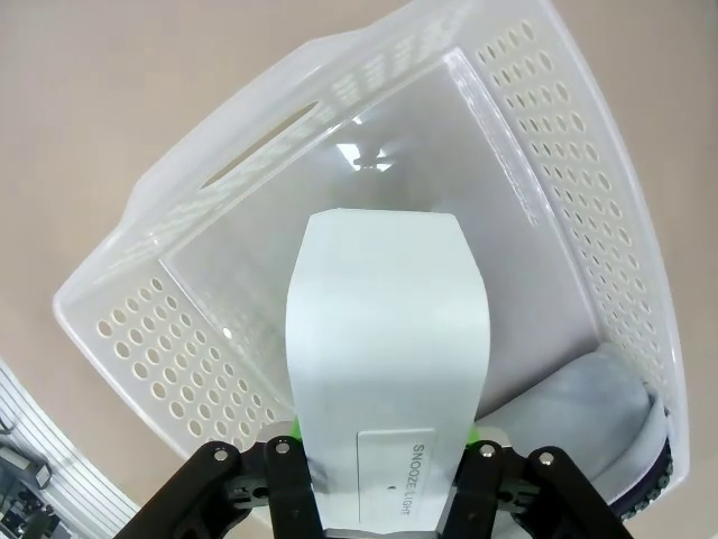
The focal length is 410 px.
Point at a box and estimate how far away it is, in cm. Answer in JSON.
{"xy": [388, 336], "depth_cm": 9.2}
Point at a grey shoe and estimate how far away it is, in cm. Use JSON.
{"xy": [606, 416], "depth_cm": 18.1}
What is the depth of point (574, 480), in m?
0.09
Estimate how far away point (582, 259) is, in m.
0.18
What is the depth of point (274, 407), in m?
0.23
